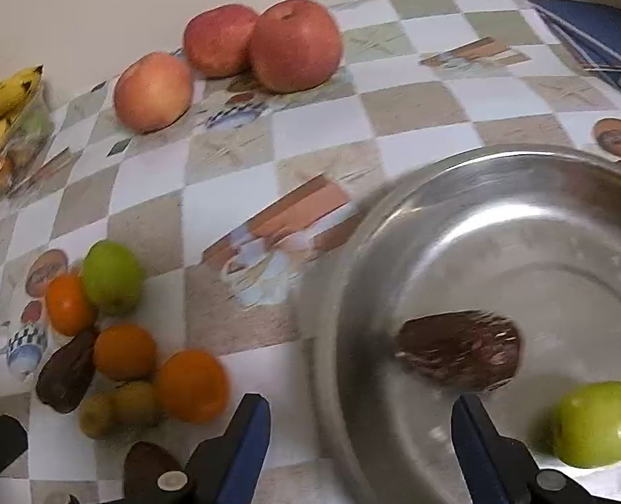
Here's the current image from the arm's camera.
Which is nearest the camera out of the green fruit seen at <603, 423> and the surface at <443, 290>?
The green fruit seen at <603, 423>
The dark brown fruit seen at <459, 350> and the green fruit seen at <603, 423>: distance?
7.2 centimeters
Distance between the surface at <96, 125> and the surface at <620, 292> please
47.8 centimeters
